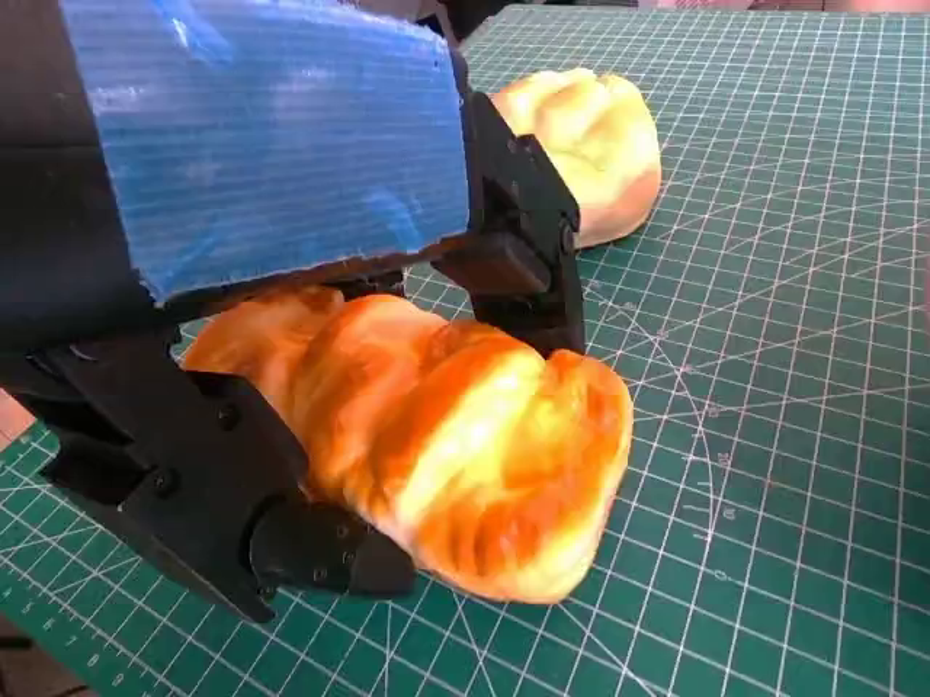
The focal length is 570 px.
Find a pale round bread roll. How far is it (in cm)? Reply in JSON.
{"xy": [583, 132], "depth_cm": 19.4}
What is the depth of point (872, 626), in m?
0.123
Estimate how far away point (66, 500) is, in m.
0.171
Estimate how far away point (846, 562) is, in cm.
13.2
